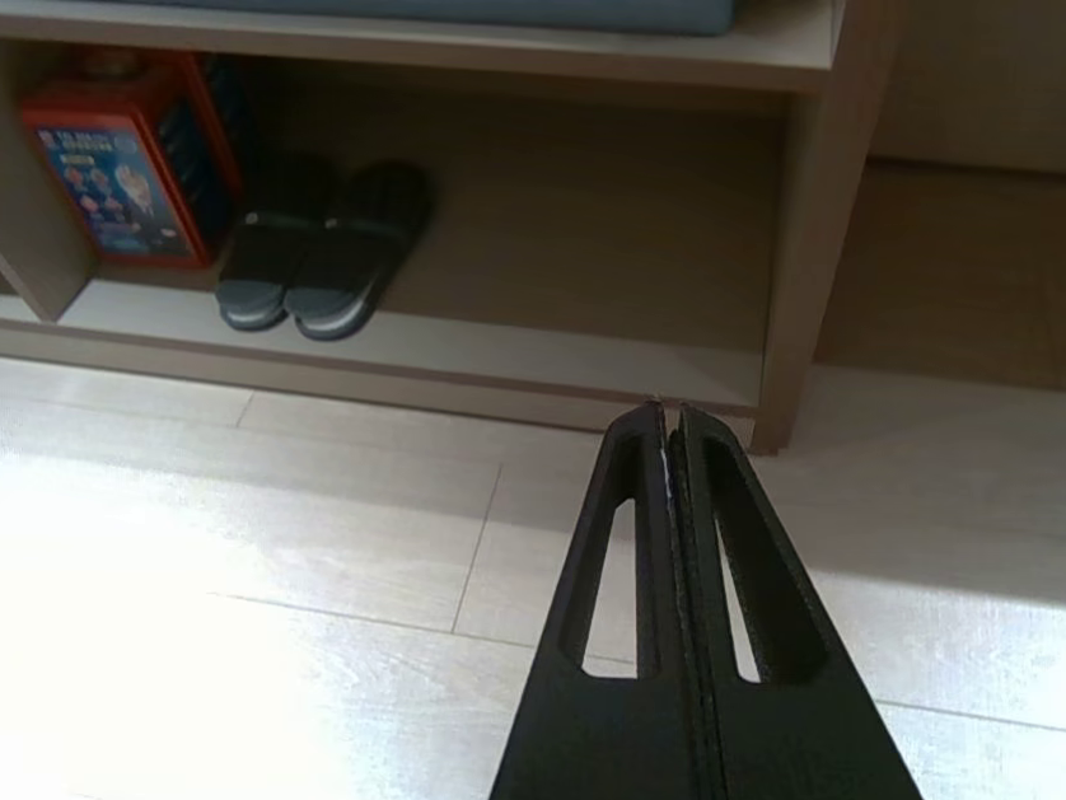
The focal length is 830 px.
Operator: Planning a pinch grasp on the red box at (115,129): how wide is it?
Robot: 0.16 m
